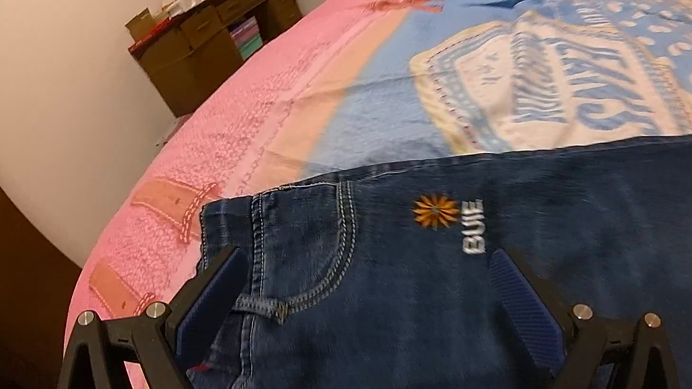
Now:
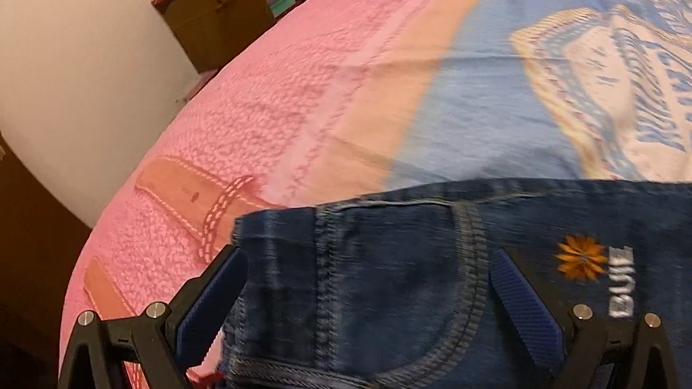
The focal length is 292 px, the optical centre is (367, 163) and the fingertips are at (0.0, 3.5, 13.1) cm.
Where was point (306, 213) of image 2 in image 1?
[246, 198]
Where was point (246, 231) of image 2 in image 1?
[208, 211]
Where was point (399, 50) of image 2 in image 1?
[319, 84]
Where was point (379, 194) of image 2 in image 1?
[292, 183]
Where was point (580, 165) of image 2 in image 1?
[449, 148]
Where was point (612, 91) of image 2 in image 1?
[492, 87]
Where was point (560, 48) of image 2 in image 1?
[452, 62]
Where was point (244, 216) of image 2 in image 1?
[208, 203]
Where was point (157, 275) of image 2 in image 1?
[150, 257]
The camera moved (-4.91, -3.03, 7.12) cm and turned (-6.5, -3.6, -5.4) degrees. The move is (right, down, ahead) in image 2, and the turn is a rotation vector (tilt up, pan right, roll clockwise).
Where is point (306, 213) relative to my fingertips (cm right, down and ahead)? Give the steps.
Same point in image 1: (246, 198)
Lens distortion: small
Corrected for the turn = (246, 198) rotated by (6.5, 3.6, 5.4) degrees = (266, 154)
Shift in y = 154 - 213 = -59 px
Pixels from centre = 154 - 163 = -9 px
Depth = (focal length × move down - pixels from centre × move ahead) / shift = (292 × (-3.03) - (-9) × 7.12) / (-59) = (-884.76 - (-64.08)) / (-59) = -820.68 / (-59) = 13.9 cm
Right of the camera ≈ -3.0 cm
Down from the camera ≈ 2.5 cm
Offset = (right, down, depth) - fingertips = (-3.0, 2.5, 13.9) - (0.0, 3.5, 13.1) = (-3.0, -1.0, 0.8) cm
Between the fingers? maybe
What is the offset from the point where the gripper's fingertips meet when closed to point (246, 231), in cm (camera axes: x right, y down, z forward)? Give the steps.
Same point in image 1: (208, 211)
Lens distortion: noticeable, but triangulation still works here
Corrected for the turn = (208, 211) rotated by (6.5, 3.6, 5.4) degrees = (230, 163)
Shift in y = 163 - 231 = -68 px
Pixels from centre = 163 - 163 = 0 px
Depth = (focal length × move down - pixels from centre × move ahead) / shift = (292 × (-3.03) - 0 × 7.12) / (-68) = (-884.76 - 0) / (-68) = -884.76 / (-68) = 13.0 cm
Right of the camera ≈ -5.9 cm
Down from the camera ≈ 3.3 cm
Offset = (right, down, depth) - fingertips = (-5.9, 3.3, 13.0) - (0.0, 3.5, 13.1) = (-5.9, -0.2, -0.1) cm
Between the fingers? no
